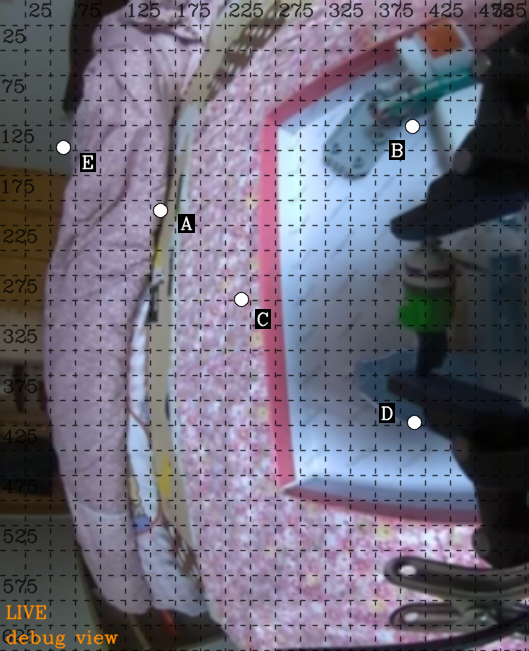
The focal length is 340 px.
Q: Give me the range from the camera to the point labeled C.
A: The picture puts the point labeled C at a depth of 0.319 m.
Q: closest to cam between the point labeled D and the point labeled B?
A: Between the point labeled D and the point labeled B, the one closer to the camera is the point labeled D.
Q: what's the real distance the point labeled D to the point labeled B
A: From the point labeled D to the point labeled B it is 0.178 m.
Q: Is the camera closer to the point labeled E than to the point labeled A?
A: nope
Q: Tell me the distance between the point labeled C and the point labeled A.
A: From the point labeled C to the point labeled A it is 0.411 m.
